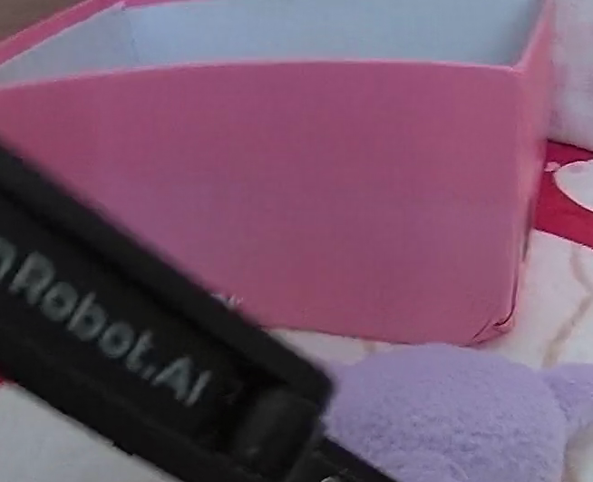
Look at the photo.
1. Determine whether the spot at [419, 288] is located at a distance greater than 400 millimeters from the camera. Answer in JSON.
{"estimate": false}
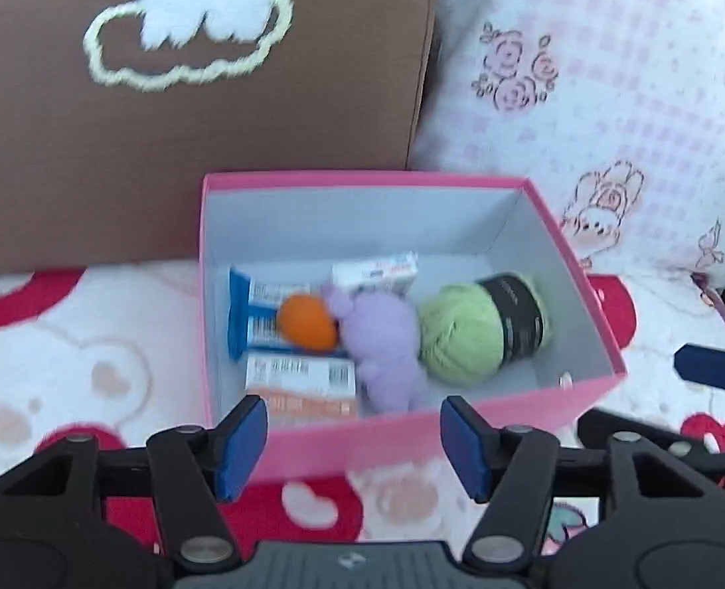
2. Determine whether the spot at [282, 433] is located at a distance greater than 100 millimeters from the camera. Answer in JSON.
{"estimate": true}
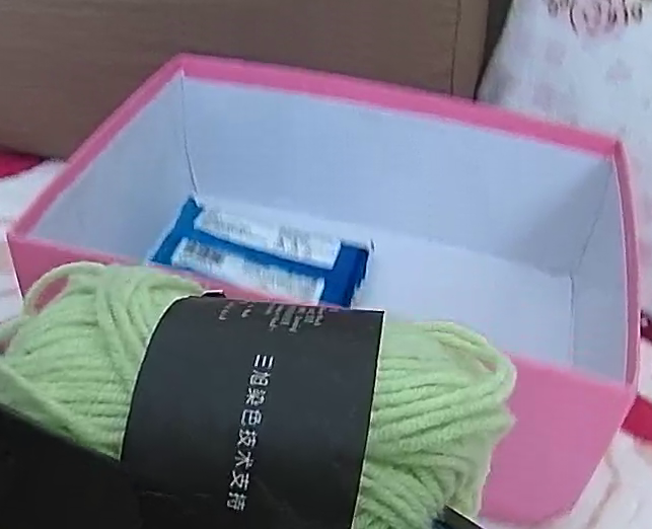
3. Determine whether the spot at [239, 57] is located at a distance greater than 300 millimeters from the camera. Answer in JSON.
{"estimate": true}
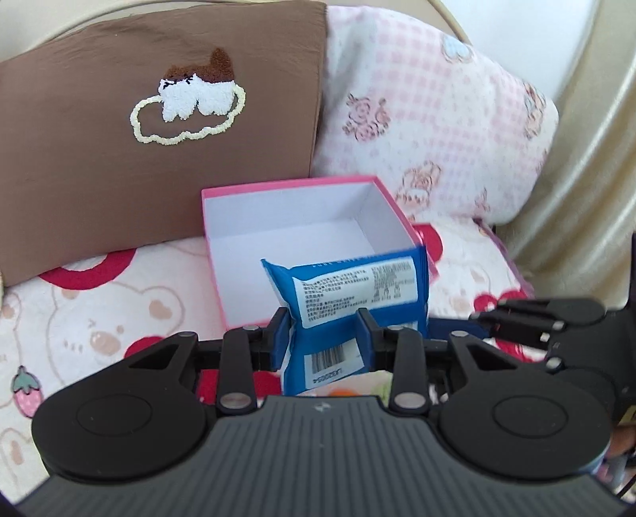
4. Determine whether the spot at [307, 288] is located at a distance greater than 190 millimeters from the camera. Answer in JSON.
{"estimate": false}
